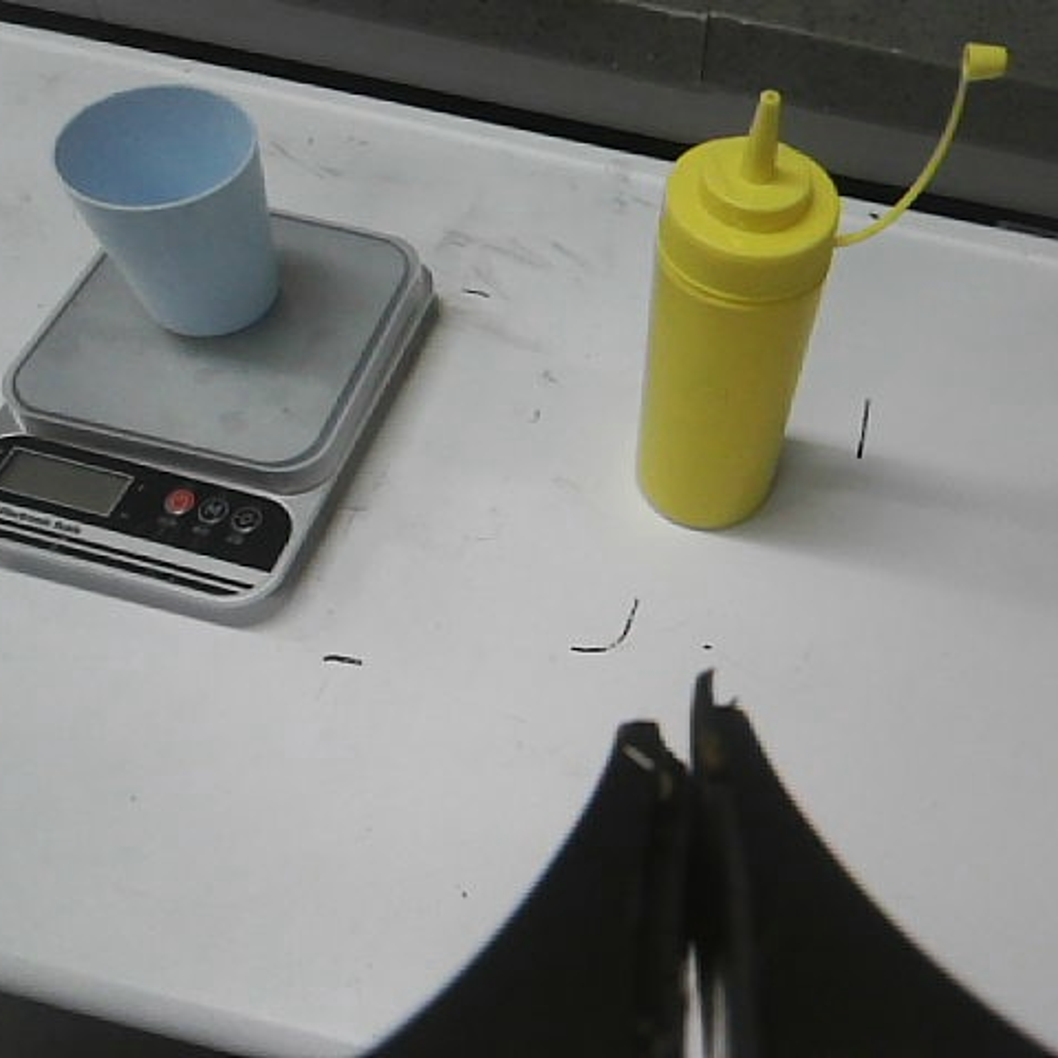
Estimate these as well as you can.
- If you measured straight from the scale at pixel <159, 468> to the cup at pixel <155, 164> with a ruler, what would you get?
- approximately 0.126m
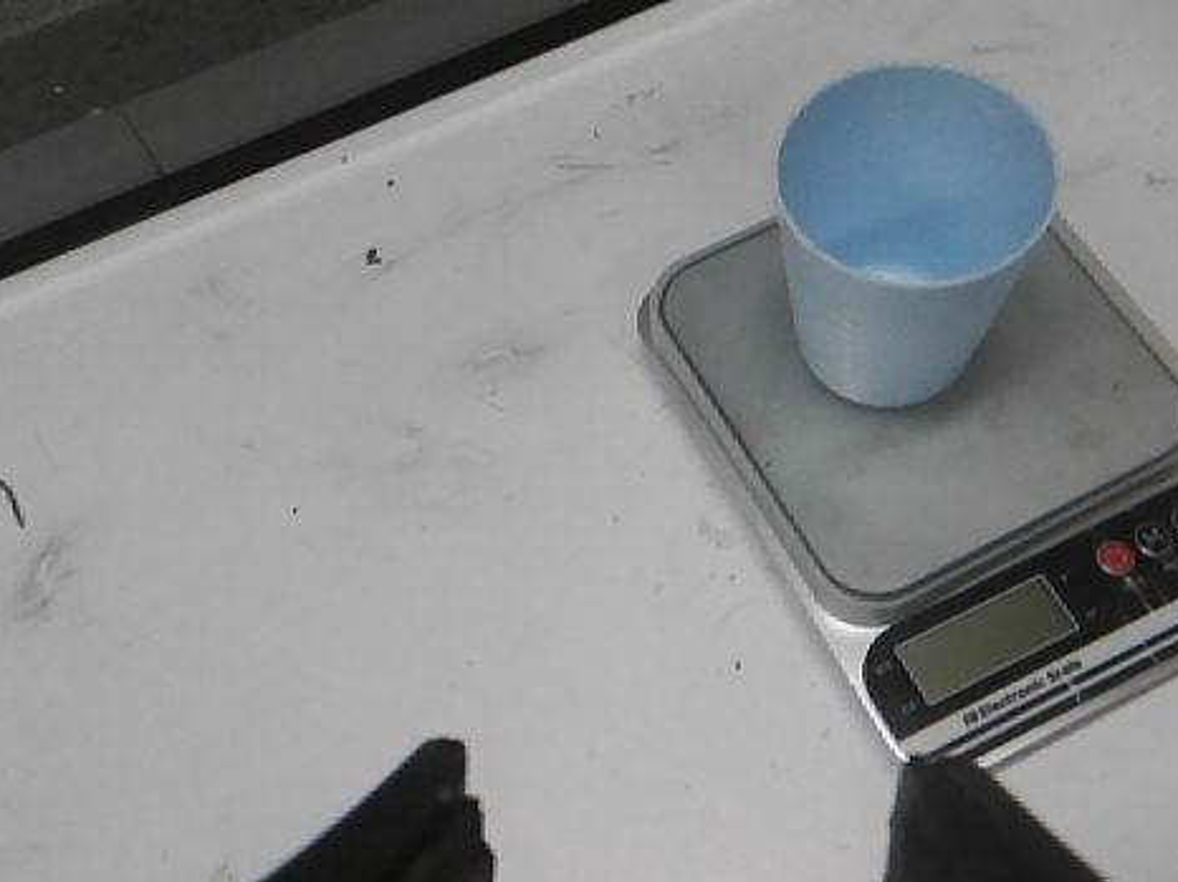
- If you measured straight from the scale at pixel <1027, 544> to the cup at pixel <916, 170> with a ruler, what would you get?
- approximately 0.118m
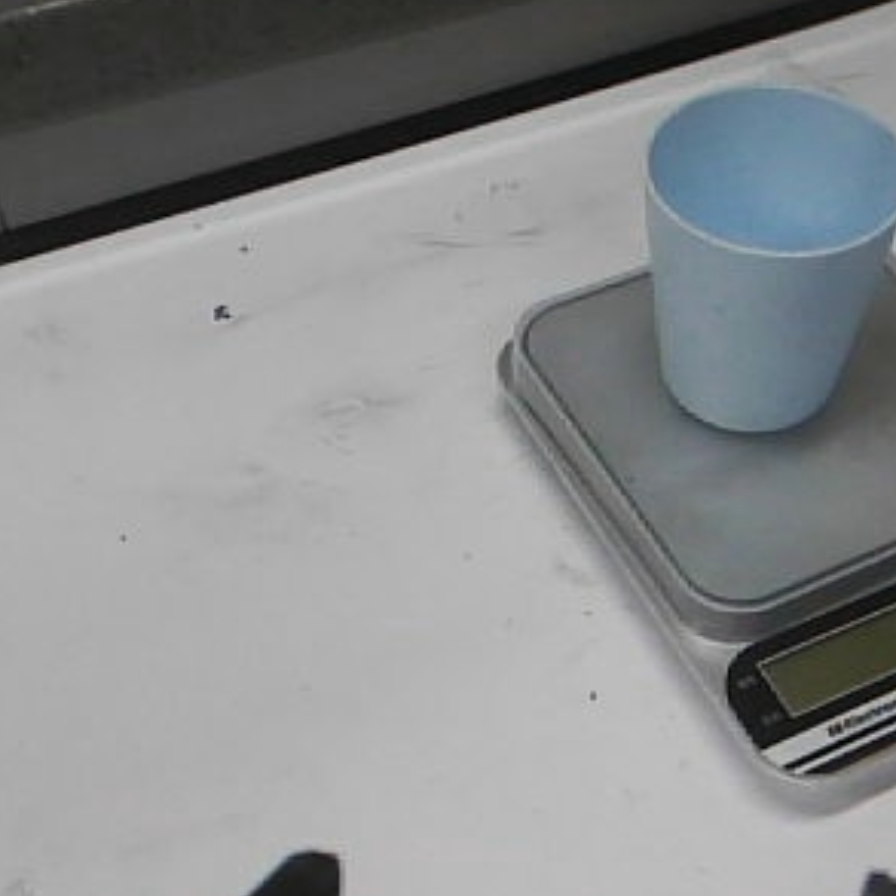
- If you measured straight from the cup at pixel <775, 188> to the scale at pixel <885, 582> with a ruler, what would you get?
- approximately 0.125m
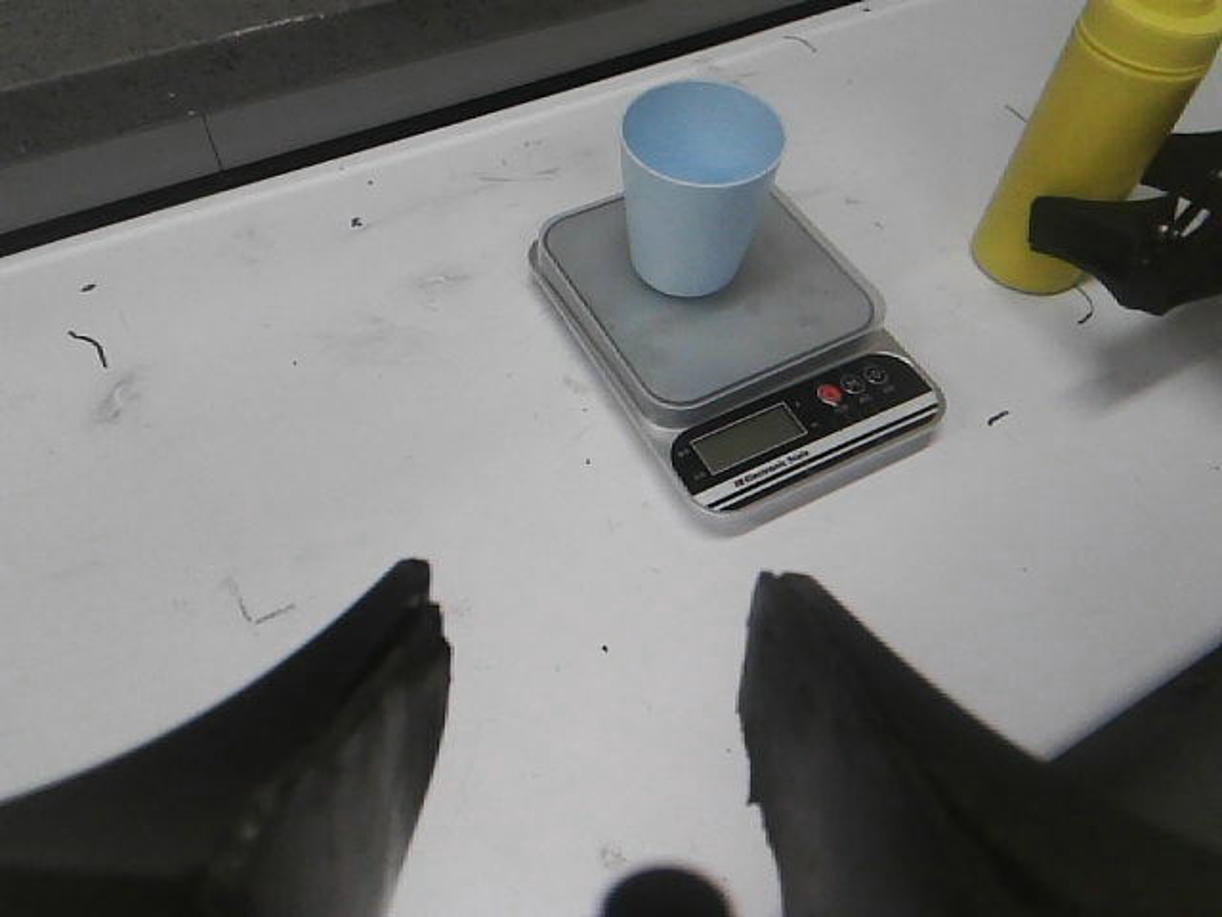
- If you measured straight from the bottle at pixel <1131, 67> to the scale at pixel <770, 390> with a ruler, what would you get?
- approximately 0.215m
